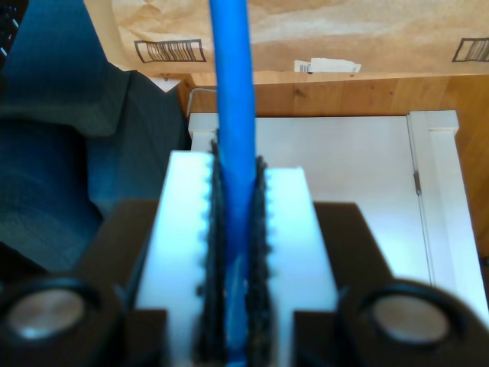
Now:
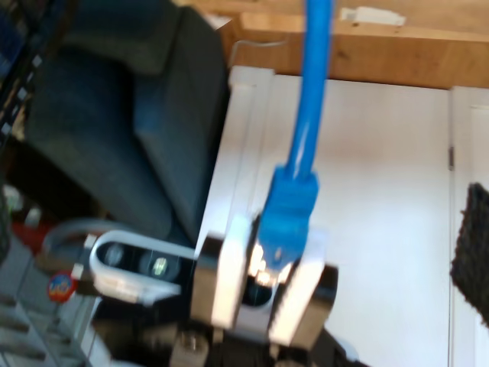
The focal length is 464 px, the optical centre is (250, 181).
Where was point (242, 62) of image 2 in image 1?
[199, 109]
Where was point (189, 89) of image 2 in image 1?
[147, 144]
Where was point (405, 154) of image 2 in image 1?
[372, 184]
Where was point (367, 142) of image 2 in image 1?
[333, 176]
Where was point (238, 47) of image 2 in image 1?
[194, 95]
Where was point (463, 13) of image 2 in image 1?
[420, 54]
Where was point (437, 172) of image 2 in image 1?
[406, 198]
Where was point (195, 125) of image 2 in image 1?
[156, 180]
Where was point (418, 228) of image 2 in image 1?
[396, 258]
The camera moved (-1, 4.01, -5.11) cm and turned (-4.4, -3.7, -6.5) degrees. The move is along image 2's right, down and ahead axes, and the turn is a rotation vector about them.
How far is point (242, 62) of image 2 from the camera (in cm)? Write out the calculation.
Match in image 1: (199, 109)
Lens distortion: small
Corrected for the turn = (199, 109) rotated by (4.4, 3.7, 6.5) degrees = (239, 69)
Disparity in y = 69 - 62 = 7 px, too small to triangulate
Estimated depth ≈ 218.1 cm
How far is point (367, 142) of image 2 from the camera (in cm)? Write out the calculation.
Match in image 1: (333, 176)
Lens distortion: small
Corrected for the turn = (333, 176) rotated by (4.4, 3.7, 6.5) degrees = (367, 151)
Disparity in y = 151 - 142 = 9 px, too small to triangulate
Estimated depth ≈ 193.7 cm
